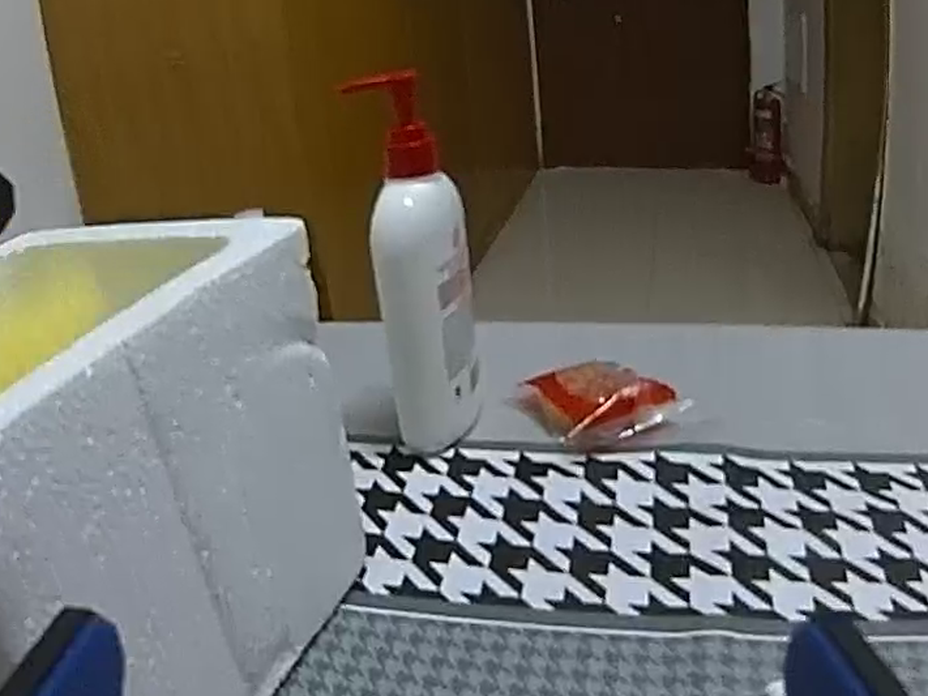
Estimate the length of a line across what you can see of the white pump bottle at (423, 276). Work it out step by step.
Real span ≈ 20.2 cm
Edge pixels: (391, 70), (451, 447)
Span in pixels = sqrt((451 - 391)^2 + (447 - 70)^2) = 382 px
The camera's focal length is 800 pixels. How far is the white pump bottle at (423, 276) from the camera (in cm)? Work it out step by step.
Distance = focal length * real span / span in pixels = 800 * 20.2 / 382 = 42.3 cm
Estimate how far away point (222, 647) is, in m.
0.26
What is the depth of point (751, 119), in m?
3.46
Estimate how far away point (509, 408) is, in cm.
47.3
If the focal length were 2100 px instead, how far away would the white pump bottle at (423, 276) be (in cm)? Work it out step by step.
Distance = focal length * real span / span in pixels = 2100 * 20.2 / 382 = 111.0 cm
